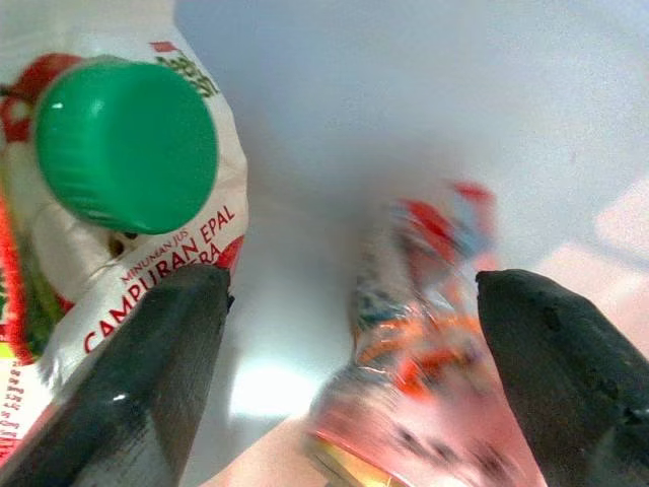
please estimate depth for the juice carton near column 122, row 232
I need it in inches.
Approximately 3.2 inches.

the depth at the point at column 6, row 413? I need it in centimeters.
7.3 centimeters, roughly.

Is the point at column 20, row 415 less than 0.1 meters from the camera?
Yes.

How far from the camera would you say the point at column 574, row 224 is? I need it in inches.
Looks like 6.9 inches.

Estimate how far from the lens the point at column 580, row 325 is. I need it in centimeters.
Close to 6.8 centimeters.

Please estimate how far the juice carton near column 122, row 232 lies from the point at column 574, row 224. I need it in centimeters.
I'd say 17.5 centimeters.

